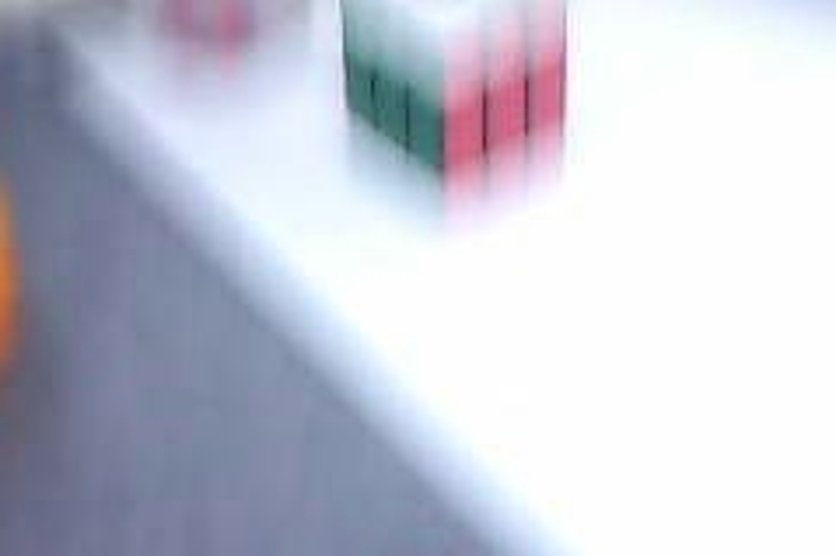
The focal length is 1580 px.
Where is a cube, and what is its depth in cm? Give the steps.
Position in the image: (452, 26)
Opposite edges: (344, 64), (564, 64)
Size in pixels = 564 - 344 = 220 px
Real size ≈ 7.7 cm
Distance = focal length * real size / size in pixels = 1580 * 7.7 / 220 = 55.3 cm
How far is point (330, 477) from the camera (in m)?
0.409
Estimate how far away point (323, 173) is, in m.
0.552
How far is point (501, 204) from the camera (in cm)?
53.3
